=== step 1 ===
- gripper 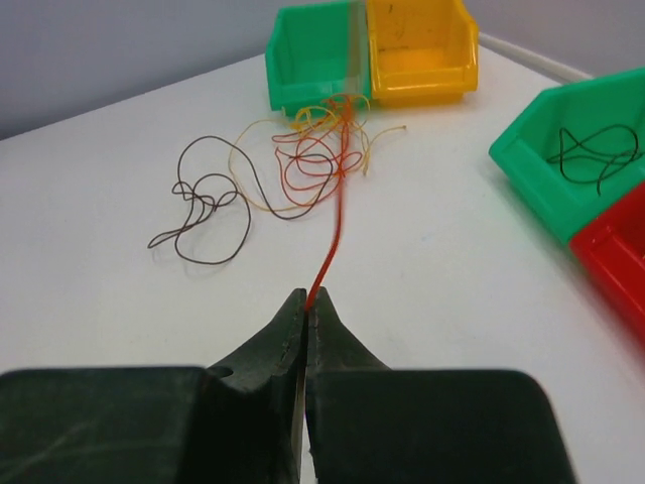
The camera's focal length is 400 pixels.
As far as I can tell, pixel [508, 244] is 0.329 metres from the camera.
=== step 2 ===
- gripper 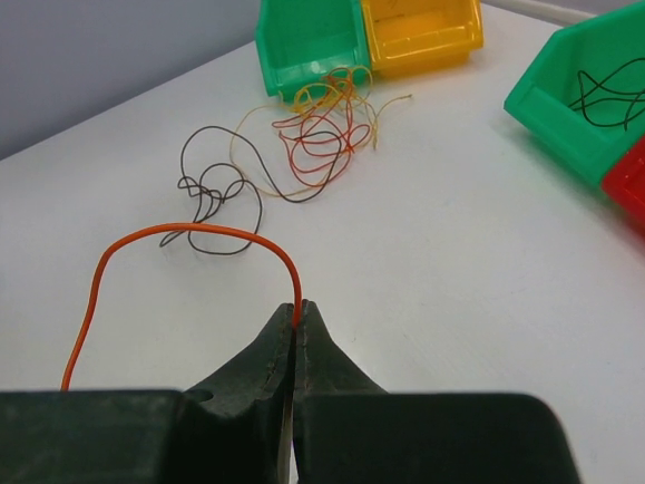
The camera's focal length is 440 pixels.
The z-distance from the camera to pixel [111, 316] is 0.360 metres.
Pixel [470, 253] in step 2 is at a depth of 0.325 metres.
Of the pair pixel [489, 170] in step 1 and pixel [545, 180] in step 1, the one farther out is pixel [489, 170] in step 1.
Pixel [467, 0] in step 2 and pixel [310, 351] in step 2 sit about 0.499 metres from each other.
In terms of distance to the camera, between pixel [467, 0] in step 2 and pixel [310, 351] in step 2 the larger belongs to pixel [467, 0] in step 2.
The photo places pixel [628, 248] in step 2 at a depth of 0.300 metres.
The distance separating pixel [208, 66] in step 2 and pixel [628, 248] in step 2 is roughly 0.587 metres.
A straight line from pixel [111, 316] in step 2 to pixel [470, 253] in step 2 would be 0.292 metres long.
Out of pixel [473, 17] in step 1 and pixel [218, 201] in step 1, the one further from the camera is pixel [473, 17] in step 1.
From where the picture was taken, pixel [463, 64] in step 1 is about 0.458 metres away.
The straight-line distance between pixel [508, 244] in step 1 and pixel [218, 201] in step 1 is 0.271 metres.
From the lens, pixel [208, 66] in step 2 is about 0.660 metres away.
